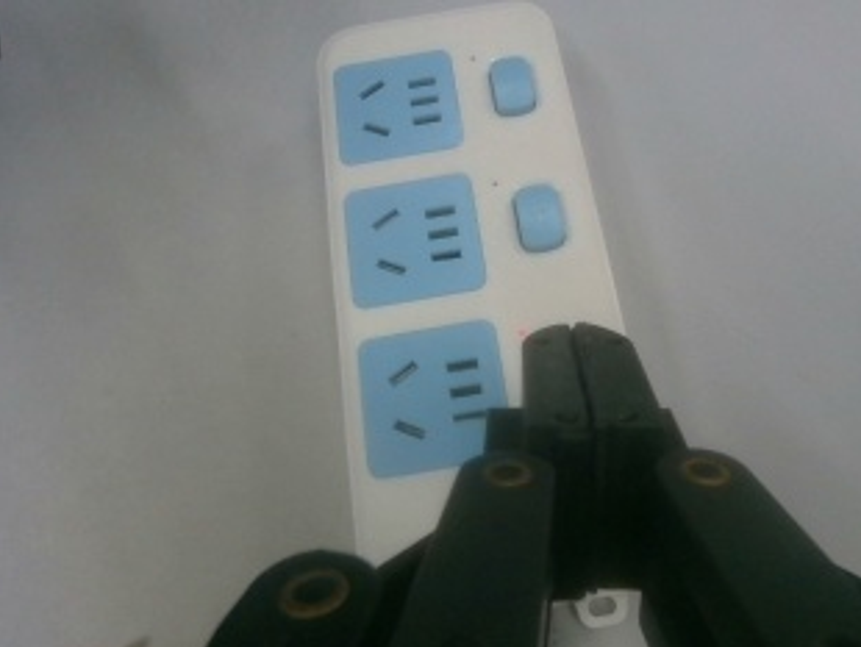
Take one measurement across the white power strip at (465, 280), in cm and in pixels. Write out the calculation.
True size ≈ 6.9 cm
Edge pixels: (336, 293), (607, 266)
Size in pixels = √((607 − 336)² + (293 − 266)²) = 272 px
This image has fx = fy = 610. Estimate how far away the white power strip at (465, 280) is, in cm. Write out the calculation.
Depth = focal length × true size / size in pixels = 610 × 6.9 / 272 = 15.5 cm
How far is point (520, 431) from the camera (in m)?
0.087
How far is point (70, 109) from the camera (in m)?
0.206
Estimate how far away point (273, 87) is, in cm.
20.7
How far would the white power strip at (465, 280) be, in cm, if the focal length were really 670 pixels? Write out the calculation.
Depth = focal length × true size / size in pixels = 670 × 6.9 / 272 = 17.0 cm
